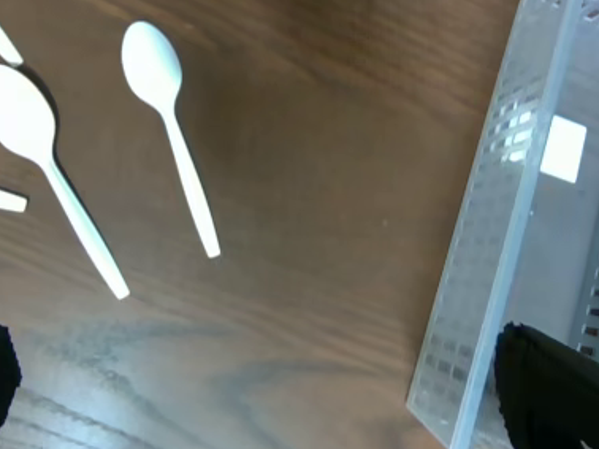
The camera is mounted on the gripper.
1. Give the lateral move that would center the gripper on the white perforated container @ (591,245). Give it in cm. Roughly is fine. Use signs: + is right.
+25
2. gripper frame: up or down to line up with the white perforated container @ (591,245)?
down
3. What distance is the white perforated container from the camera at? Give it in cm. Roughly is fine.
37
